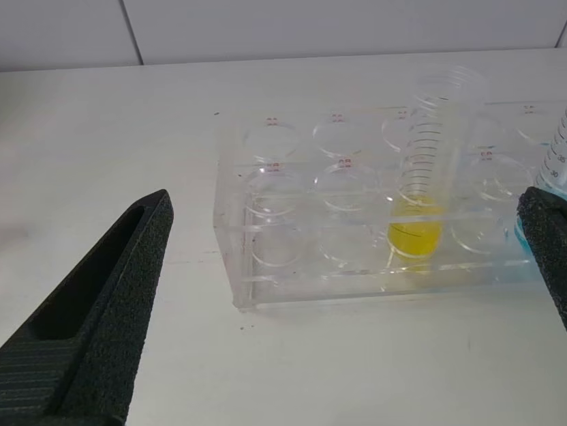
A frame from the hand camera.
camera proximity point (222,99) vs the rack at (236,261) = The rack at (236,261).
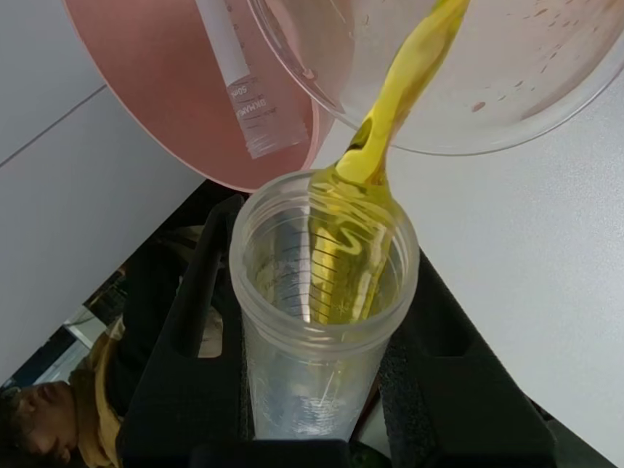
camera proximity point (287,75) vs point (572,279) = Point (287,75).
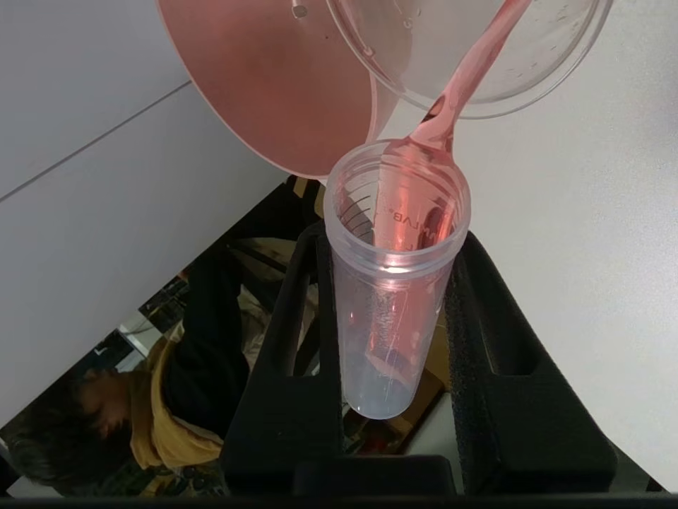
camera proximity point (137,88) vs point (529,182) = Point (529,182).
